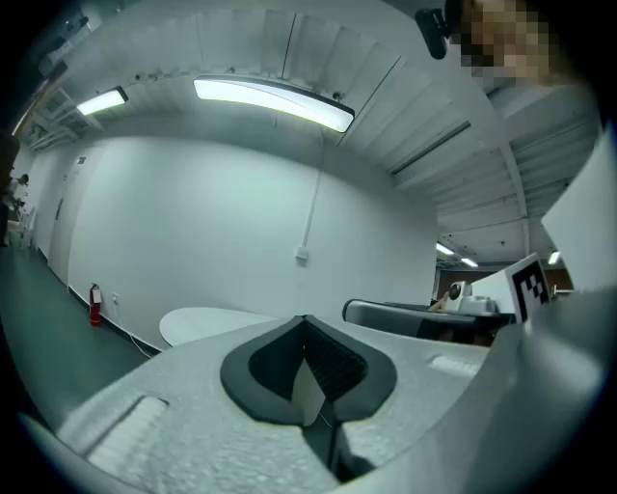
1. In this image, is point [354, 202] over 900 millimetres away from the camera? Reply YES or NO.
YES
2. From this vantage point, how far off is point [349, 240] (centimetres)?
about 133.2 centimetres
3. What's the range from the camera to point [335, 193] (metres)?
about 1.339 metres
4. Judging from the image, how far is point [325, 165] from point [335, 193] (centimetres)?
about 31.4 centimetres
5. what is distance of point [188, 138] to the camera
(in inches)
about 40.0 inches
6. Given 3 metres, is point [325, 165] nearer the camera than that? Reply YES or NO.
YES
